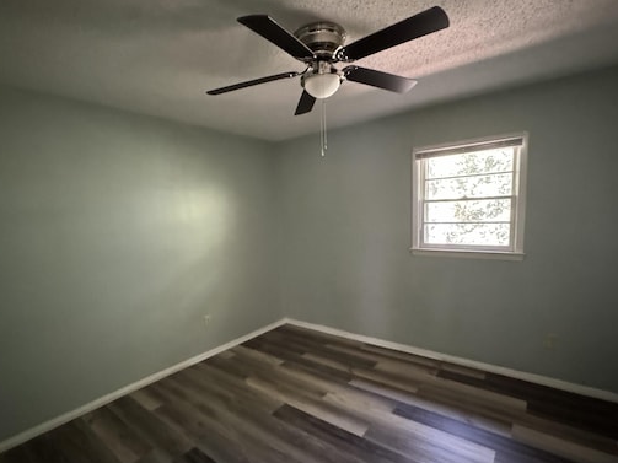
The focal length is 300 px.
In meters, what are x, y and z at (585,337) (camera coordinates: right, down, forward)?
(2.11, 0.82, 2.34)

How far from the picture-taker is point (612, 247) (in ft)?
7.40

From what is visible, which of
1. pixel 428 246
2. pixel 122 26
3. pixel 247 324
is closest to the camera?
pixel 122 26

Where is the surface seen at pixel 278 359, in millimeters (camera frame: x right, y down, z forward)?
(-330, 1340, 3040)

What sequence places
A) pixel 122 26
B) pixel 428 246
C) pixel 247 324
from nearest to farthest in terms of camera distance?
pixel 122 26
pixel 428 246
pixel 247 324

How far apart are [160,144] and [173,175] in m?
0.29

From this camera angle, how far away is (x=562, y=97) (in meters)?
2.39

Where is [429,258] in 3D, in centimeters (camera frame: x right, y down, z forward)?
(116, 28, 298)

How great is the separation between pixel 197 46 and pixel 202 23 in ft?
0.65

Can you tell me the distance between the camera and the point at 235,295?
348 cm

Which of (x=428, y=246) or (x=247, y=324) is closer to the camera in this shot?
(x=428, y=246)

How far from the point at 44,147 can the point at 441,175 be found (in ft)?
10.6

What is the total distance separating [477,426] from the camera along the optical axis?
1.99 metres

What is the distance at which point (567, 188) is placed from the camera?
7.83 feet

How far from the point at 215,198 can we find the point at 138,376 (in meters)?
1.88

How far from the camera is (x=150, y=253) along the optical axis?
2.68 m

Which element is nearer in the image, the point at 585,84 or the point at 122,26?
the point at 122,26

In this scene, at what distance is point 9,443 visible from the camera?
1.84m

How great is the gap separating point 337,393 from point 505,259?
1.81m

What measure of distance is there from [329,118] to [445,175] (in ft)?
4.07

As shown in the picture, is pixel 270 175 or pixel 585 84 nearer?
pixel 585 84

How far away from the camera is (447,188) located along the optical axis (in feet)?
9.58

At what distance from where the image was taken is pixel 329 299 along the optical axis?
3.66m
